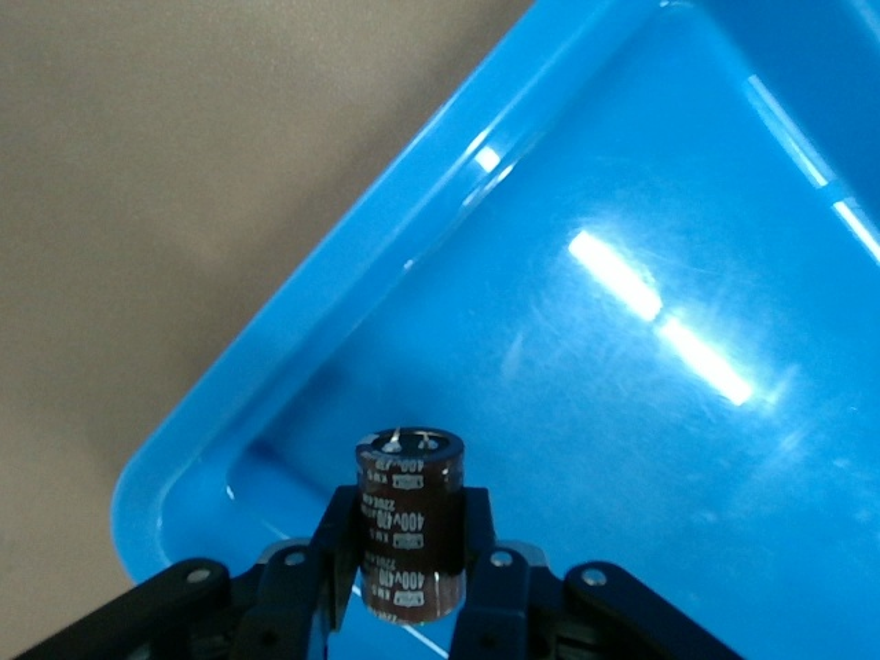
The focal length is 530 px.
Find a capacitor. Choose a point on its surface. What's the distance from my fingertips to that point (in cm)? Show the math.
Where the fingertips would meet: at (410, 537), depth ~ 16.4 cm
Capacitor: at (410, 468), depth ~ 13.0 cm
Ahead = object depth - fingertip depth = 13.0 - 16.4 = -3.4 cm
Right of the fingertips ~ 0.2 cm
Down from the fingertips ~ -3.0 cm
Straight-line distance = sqrt(ahead**2 + right**2 + down**2) = sqrt((-3.4)**2 + 0.2**2 + (-3.0)**2) = 4.5 cm
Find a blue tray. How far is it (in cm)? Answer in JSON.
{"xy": [609, 275], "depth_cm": 16.7}
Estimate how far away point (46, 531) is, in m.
0.18
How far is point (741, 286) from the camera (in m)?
0.17
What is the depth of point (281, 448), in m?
0.17
